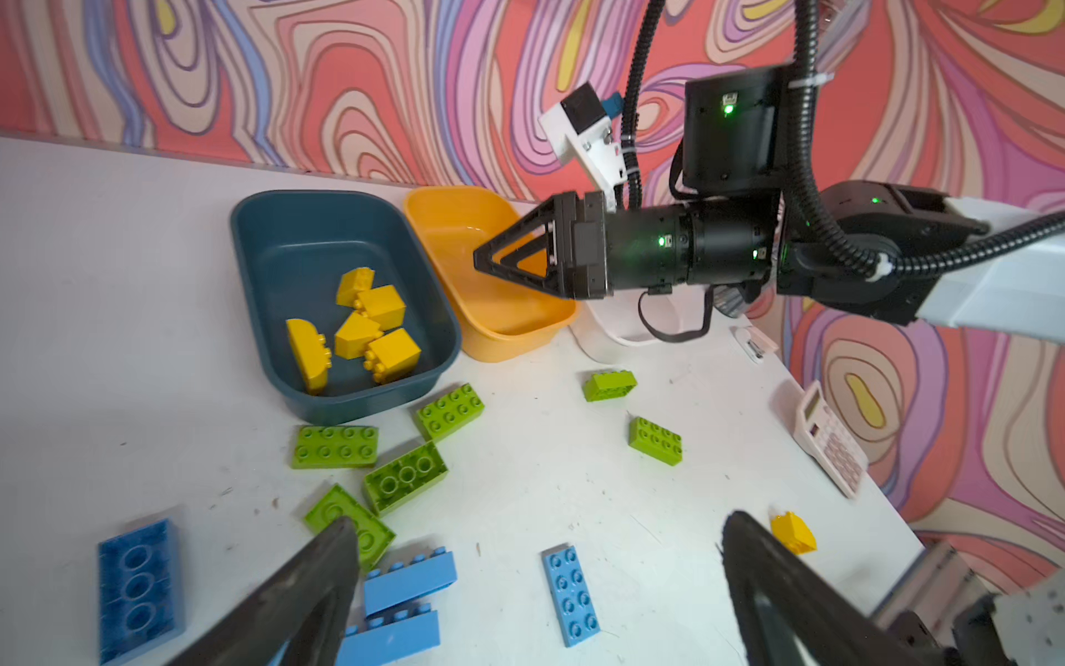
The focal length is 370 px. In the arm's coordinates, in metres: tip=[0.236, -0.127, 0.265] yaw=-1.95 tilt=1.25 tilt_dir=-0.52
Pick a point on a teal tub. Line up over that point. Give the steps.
Teal tub: pixel (277, 242)
Spot straight below the gripper: (398, 643)
Gap right in the image ≈ -0.207 m
Gap up in the image ≈ 0.321 m
Image right, in the arm's axes = (cos(yaw), sin(yaw)) = (cos(-1.95), sin(-1.95)) = (-0.370, -0.929)
Image up, in the arm's axes = (-sin(yaw), cos(yaw)) = (0.929, -0.370)
Move = gap right · image right + gap up · image up = -0.207 · (-0.370, -0.929) + 0.321 · (0.929, -0.370) = (0.375, 0.074) m
New position = tip + move = (0.236, -0.127) + (0.375, 0.074) = (0.611, -0.053) m
Distance to move = √(0.375² + 0.074²) = 0.382 m
Lined up to begin with (within 0.02 m)? 0.382 ≥ 0.02, so no
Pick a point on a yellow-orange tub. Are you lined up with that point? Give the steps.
Yellow-orange tub: pixel (507, 341)
Spot straight below the gripper: (398, 643)
Gap right in the image ≈ 0.050 m
Gap up in the image ≈ 0.230 m
Image right, in the arm's axes = (cos(yaw), sin(yaw)) = (cos(-1.95), sin(-1.95)) = (-0.370, -0.929)
Image up, in the arm's axes = (-sin(yaw), cos(yaw)) = (0.929, -0.370)
Move = gap right · image right + gap up · image up = 0.050 · (-0.370, -0.929) + 0.230 · (0.929, -0.370) = (0.195, -0.132) m
New position = tip + move = (0.236, -0.127) + (0.195, -0.132) = (0.431, -0.259) m
Distance to move = √(0.195² + (-0.132)²) = 0.235 m
Lined up (within 0.02 m)? 0.235 ≥ 0.02, so no
